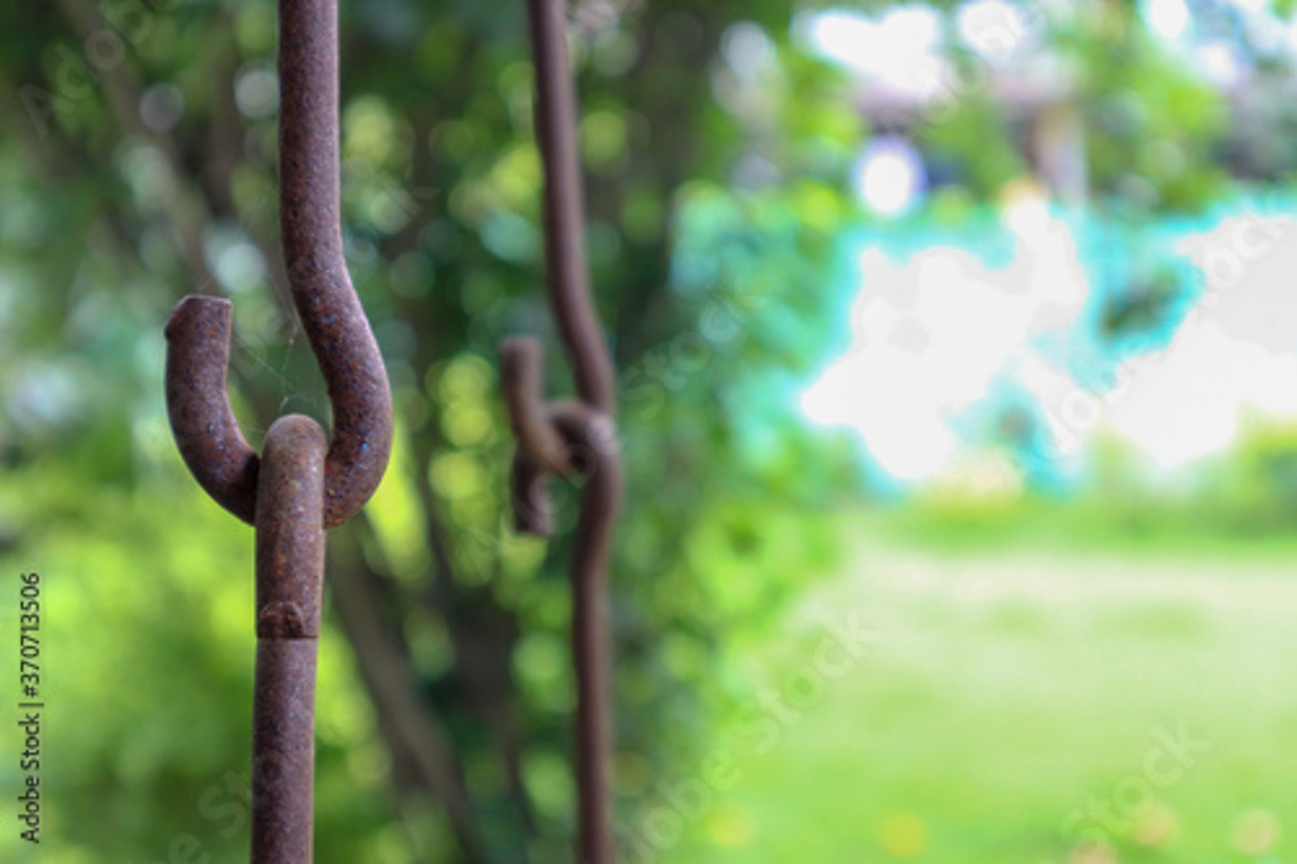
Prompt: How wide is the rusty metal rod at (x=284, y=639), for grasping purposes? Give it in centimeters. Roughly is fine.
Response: Maybe 1 centimeter.

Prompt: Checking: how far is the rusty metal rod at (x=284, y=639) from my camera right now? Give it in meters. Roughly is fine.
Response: Its depth is about 0.45 meters.

